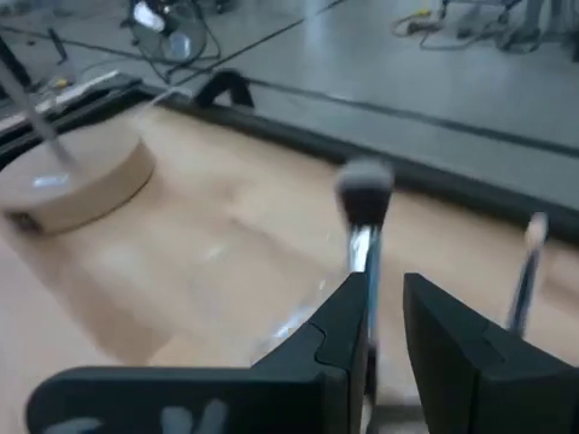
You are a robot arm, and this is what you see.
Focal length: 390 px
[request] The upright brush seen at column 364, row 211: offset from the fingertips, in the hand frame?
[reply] 0.4 cm to the left, 0.7 cm up, 4.2 cm forward
